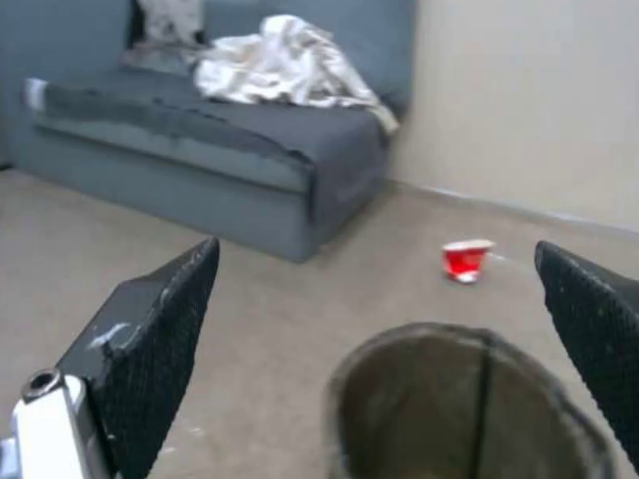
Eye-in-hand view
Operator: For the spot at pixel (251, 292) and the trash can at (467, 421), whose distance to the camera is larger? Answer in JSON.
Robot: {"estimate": "spot at pixel (251, 292)"}
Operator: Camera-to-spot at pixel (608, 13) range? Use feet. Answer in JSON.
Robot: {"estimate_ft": 4.1}
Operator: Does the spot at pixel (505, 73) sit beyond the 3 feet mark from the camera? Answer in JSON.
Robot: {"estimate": true}
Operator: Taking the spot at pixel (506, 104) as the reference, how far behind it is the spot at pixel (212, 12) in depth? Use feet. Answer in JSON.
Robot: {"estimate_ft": 0.7}
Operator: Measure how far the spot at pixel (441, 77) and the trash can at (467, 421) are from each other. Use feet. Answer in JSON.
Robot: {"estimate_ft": 4.1}
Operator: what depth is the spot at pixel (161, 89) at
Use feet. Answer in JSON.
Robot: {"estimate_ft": 4.4}
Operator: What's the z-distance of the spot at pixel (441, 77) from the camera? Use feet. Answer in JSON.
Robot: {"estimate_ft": 4.9}
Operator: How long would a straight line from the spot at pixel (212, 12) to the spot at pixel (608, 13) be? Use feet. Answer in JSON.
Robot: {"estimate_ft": 4.8}
